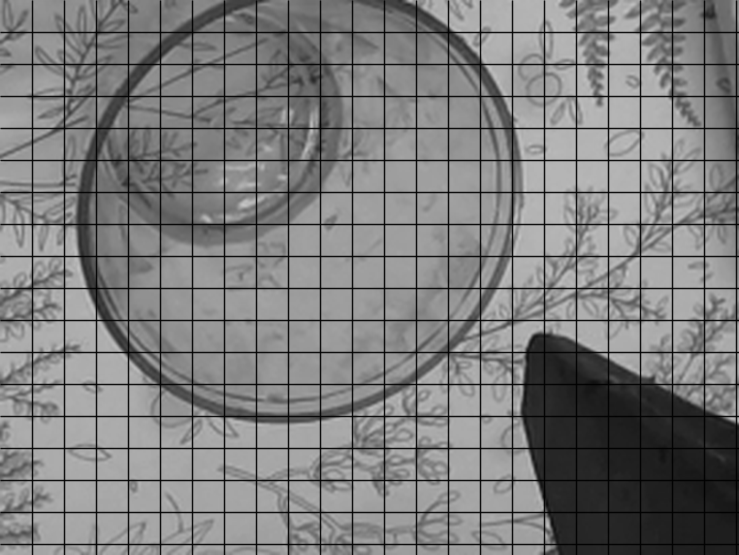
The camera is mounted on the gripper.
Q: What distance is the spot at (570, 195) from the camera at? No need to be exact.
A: 276 millimeters
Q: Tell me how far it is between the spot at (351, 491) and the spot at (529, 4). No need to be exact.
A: 132 millimeters
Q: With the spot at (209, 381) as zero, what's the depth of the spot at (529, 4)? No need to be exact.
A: 73 millimeters
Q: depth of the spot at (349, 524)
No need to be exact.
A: 288 millimeters
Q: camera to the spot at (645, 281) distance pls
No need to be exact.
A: 292 millimeters
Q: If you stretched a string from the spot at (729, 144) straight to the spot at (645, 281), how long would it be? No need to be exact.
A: 41 millimeters
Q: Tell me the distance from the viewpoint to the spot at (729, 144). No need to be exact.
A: 286 millimeters
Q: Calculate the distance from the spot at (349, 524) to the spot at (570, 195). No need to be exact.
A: 103 millimeters
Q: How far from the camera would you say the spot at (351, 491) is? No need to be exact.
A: 285 millimeters
